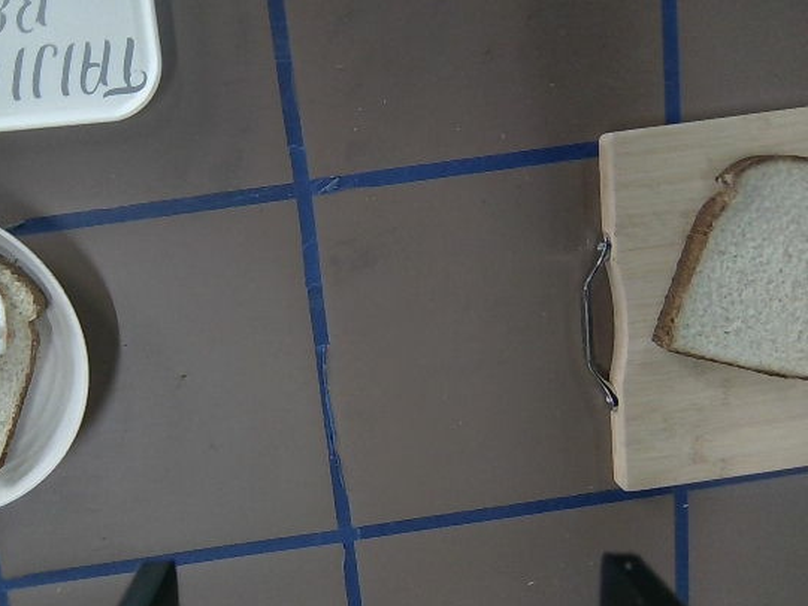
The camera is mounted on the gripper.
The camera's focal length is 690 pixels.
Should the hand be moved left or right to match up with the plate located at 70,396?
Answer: left
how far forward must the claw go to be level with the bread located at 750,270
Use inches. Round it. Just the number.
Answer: 11
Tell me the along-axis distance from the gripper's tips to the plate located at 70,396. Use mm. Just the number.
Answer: 274
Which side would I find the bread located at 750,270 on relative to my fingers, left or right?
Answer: right
